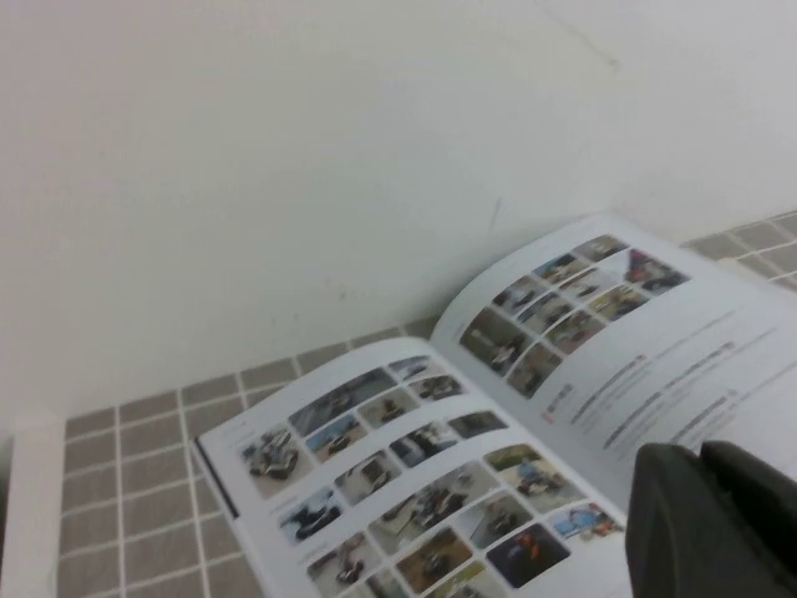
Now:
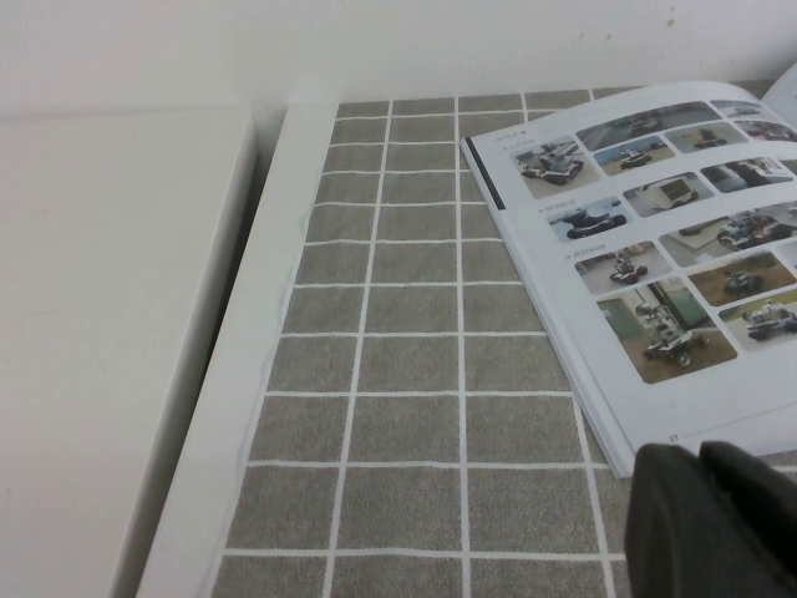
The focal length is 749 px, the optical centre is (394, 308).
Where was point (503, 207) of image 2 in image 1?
[238, 514]
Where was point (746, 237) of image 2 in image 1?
[431, 514]
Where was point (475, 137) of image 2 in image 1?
[202, 436]
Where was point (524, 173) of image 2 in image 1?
[251, 471]
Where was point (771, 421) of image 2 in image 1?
out of view
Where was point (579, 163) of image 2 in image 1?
[295, 453]
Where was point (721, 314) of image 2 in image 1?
out of view
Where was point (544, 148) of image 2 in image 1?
[264, 440]
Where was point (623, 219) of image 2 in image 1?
[337, 511]
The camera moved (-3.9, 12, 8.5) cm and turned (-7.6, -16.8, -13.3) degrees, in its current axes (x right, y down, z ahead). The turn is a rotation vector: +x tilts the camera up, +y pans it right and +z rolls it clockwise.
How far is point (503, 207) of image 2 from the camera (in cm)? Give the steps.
Same point in image 1: (238, 514)
Lens distortion: small
Without the rotation = (238, 514) rotated by (7.6, 16.8, 13.3) degrees = (430, 393)
Parallax in y = 393 - 207 = 186 px
Pixels from centre = 393 - 308 = 85 px
Depth = (focal length * move down - pixels from centre * move ahead) / parallax = (749 * 12 - 85 * 8.5) / 186 = (8988 - 722.5) / 186 = 8265.5 / 186 = 44.4 cm
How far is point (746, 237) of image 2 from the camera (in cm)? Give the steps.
Same point in image 1: (431, 514)
Lens distortion: small
Without the rotation = (431, 514) rotated by (7.6, 16.8, 13.3) degrees = (615, 447)
Parallax in y = 447 - 237 = 210 px
Pixels from centre = 447 - 308 = 139 px
Depth = (focal length * move down - pixels from centre * move ahead) / parallax = (749 * 12 - 139 * 8.5) / 210 = (8988 - 1181.5) / 210 = 7806.5 / 210 = 37.2 cm
